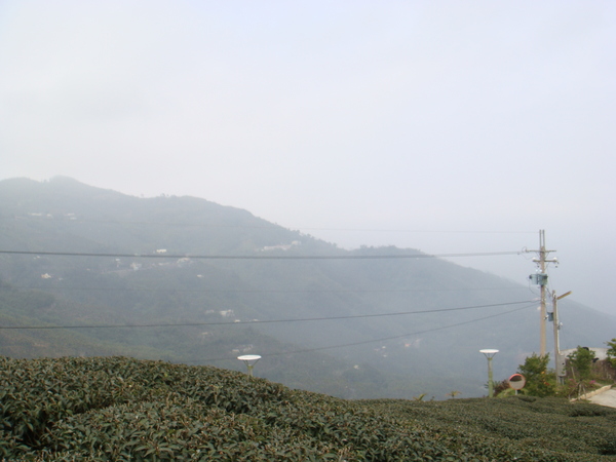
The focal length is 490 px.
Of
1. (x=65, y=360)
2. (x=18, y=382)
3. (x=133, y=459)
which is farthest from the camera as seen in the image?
(x=65, y=360)

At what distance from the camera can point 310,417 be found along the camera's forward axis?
4.46 meters

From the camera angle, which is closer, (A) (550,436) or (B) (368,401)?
(A) (550,436)

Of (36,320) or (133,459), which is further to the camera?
(36,320)

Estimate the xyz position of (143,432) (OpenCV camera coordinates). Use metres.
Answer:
(-1.19, 1.46, 3.52)

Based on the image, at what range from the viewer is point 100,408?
4.55 meters

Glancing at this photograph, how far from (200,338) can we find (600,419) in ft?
241

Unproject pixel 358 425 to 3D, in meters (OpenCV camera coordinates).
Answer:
(0.46, 1.76, 4.39)

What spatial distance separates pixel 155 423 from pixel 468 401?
11.9m

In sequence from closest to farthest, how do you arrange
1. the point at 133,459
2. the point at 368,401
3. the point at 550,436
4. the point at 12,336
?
the point at 133,459
the point at 550,436
the point at 368,401
the point at 12,336

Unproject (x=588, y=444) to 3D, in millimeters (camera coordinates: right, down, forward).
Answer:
(4371, 3316, 7574)

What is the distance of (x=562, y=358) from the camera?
25188 millimetres

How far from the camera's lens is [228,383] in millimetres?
5395

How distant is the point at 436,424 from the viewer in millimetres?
6598

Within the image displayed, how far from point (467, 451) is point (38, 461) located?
3.59m

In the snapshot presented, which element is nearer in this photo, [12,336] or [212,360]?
[12,336]

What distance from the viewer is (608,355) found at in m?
22.7

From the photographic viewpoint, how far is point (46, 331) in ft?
189

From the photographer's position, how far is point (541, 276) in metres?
22.7

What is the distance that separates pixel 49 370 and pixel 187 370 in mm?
1582

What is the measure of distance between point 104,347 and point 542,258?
53.6 metres

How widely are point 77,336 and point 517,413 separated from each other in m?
61.4

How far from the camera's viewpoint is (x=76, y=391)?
4578 millimetres
